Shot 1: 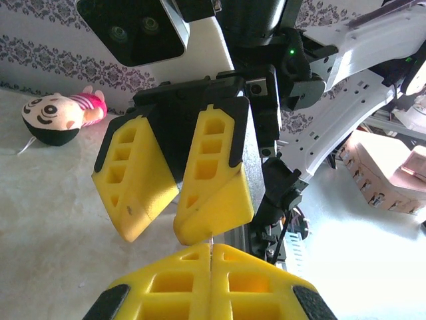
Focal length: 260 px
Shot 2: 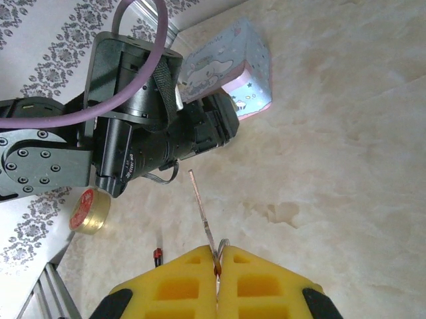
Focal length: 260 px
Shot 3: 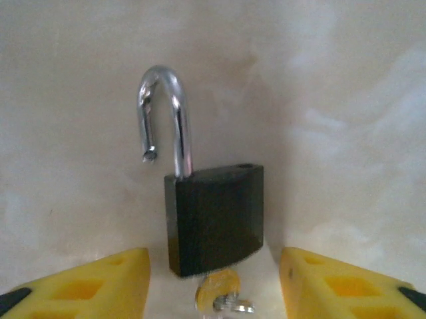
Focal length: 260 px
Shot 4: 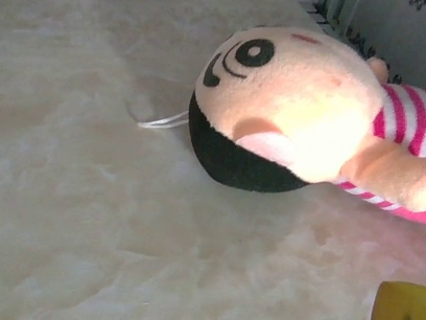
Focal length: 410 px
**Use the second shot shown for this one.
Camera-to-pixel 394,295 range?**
Roughly 19.7 cm from the viewpoint.

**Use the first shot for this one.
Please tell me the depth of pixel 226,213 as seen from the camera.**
Looks like 11.2 cm.

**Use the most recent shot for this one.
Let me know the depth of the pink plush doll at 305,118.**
Around 20.3 cm.

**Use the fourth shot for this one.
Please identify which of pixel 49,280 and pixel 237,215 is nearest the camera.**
Closer: pixel 49,280

